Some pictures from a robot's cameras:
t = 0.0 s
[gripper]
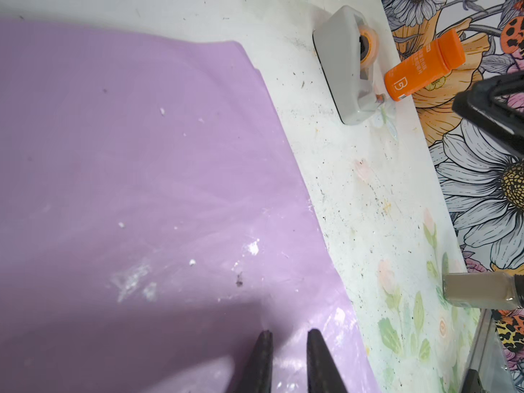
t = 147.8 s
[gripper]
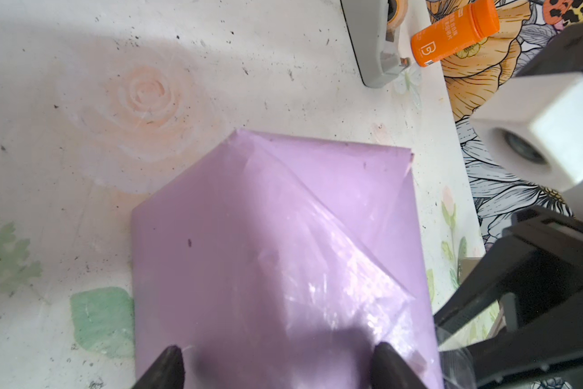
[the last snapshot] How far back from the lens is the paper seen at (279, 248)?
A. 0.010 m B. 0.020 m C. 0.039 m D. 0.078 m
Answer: D.
